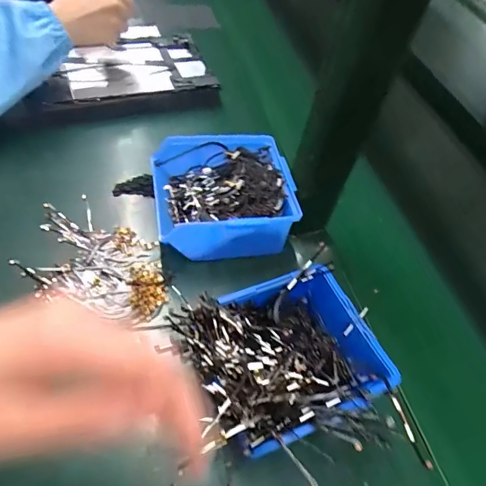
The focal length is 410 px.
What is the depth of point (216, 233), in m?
0.400
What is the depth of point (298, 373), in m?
0.289
